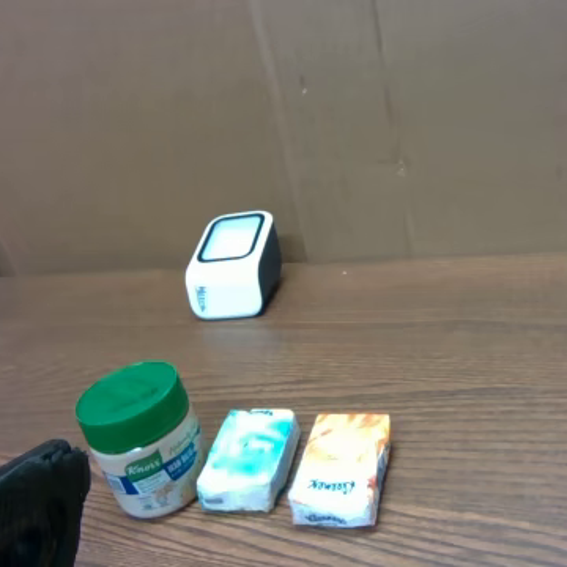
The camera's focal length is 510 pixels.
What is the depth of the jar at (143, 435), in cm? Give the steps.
Real size ≈ 9.9 cm
Edges: (117, 370), (174, 509)
Size in pixels = √((174 - 117)² + (509 - 370)²) = 150 px
Distance = focal length × real size / size in pixels = 510 × 9.9 / 150 = 33.7 cm
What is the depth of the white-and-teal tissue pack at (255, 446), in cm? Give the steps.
Real size ≈ 7.3 cm
Edges: (229, 510), (271, 410)
Size in pixels = √((271 - 229)² + (510 - 410)²) = 108 px
Distance = focal length × real size / size in pixels = 510 × 7.3 / 108 = 34.5 cm
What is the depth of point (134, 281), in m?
0.771
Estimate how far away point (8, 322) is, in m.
0.710
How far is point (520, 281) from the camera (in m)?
0.549
